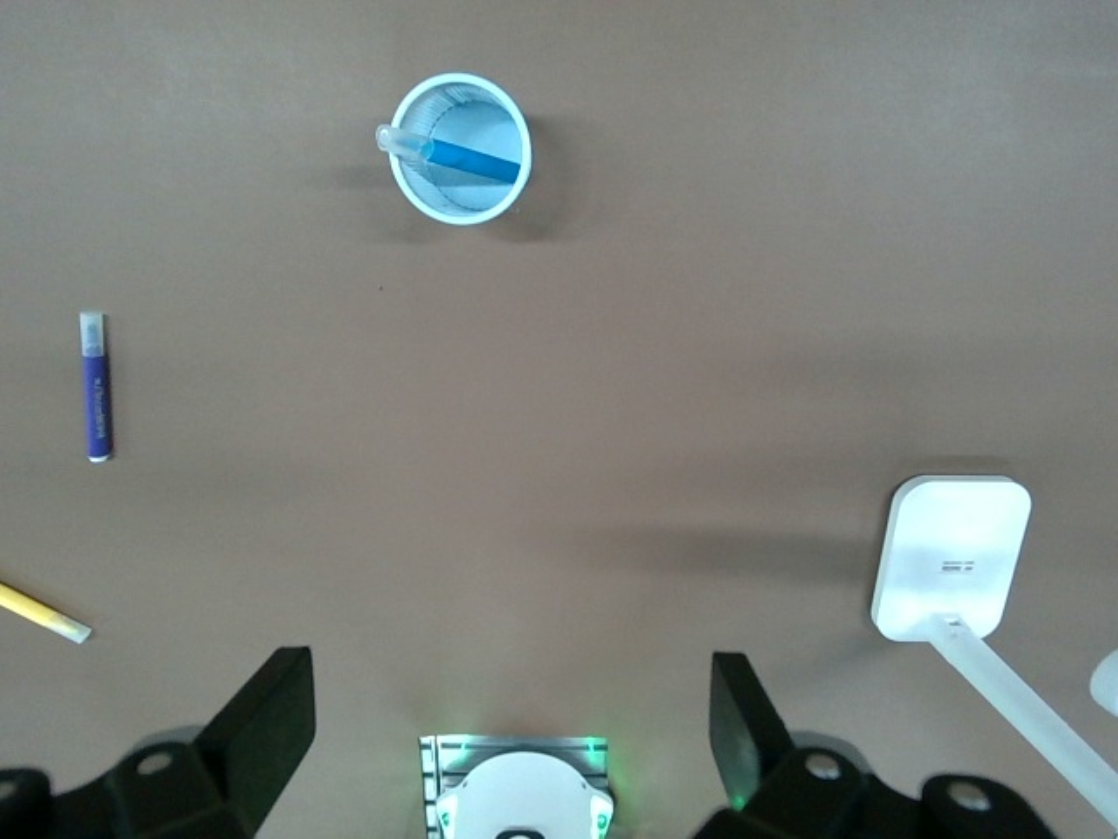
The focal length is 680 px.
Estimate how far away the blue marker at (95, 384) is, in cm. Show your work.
Actual span ≈ 13.3 cm
Edge pixels: (91, 311), (101, 463)
Span in the image = √((101 - 91)² + (463 - 311)²) = 152 px
Distance from the camera = focal length × actual span / span in the image = 680 × 13.3 / 152 = 59.5 cm
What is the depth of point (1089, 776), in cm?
45.2
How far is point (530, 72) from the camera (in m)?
0.50
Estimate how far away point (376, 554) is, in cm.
62.9
